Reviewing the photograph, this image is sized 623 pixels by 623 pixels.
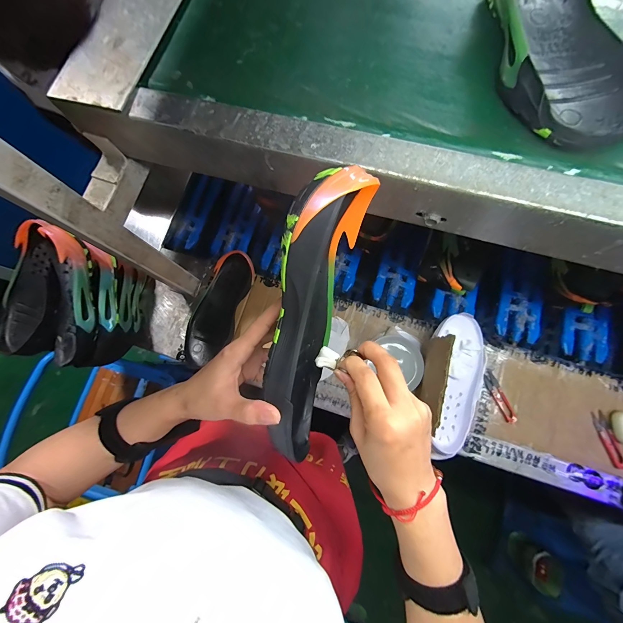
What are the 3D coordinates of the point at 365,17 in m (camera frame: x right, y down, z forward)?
(0.059, -0.319, 0.309)

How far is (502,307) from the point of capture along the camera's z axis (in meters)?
0.65

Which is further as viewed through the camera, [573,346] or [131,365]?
[131,365]

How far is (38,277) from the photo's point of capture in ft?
1.89

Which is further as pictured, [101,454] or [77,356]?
[77,356]

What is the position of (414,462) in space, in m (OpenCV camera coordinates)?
(0.083, 0.122, 0.231)

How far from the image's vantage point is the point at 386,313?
0.62m

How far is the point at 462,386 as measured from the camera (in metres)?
0.53

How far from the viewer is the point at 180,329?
65.1 centimetres

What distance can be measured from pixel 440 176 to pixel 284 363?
0.22 meters

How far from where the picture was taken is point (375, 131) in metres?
0.28

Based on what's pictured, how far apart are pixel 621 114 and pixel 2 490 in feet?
2.09

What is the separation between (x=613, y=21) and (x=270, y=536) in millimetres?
610

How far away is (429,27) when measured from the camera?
30.6cm

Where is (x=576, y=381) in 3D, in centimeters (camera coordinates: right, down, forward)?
(52.4, 13.9, 56.5)

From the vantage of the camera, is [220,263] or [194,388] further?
[220,263]

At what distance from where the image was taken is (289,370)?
233 millimetres

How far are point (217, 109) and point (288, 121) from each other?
7.7 centimetres

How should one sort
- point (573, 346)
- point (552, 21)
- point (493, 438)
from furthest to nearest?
point (573, 346) > point (493, 438) > point (552, 21)

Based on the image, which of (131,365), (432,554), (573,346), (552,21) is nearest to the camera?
(432,554)

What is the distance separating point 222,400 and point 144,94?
0.33 metres

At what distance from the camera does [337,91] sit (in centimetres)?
29.2

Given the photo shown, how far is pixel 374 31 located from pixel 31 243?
2.272 feet
